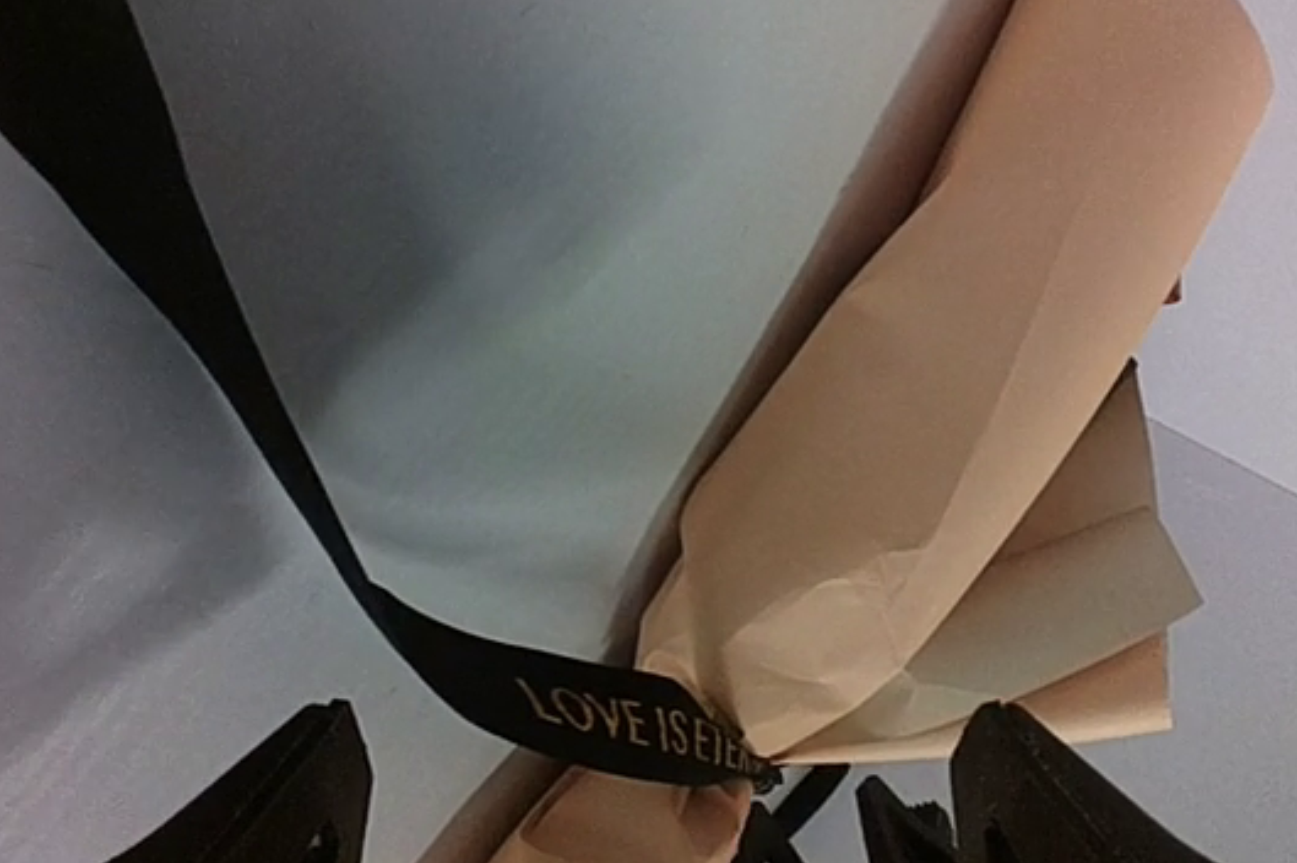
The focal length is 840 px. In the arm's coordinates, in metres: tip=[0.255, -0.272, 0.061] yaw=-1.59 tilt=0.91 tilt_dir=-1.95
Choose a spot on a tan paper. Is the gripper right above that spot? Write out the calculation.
Tan paper: pixel (1008, 319)
Going straight down, the gripper lands at: (378, 501)
Gap right in the picture ~ 0.120 m
Gap up in the picture ~ -0.013 m, ignoring height (the point only appears above the landing spot because of the viewpoint)
Picture right, in the arm's axes = (cos(yaw), sin(yaw)) = (cos(-1.59), sin(-1.59)) = (-0.019, -1.000)
Picture up, in the arm's axes = (-sin(yaw), cos(yaw)) = (1.000, -0.019)
Move = gap right * picture right + gap up * picture up = 0.120 * (-0.019, -1.000) + (-0.013) * (1.000, -0.019) = (-0.015, -0.120) m
Goal = tip + move = (0.255, -0.272) + (-0.015, -0.120) = (0.240, -0.392) m
Distance to move = sqrt((-0.015)**2 + (-0.120)**2) = 0.121 m
Lined up (within 0.02 m)? 0.121 >= 0.02, so no
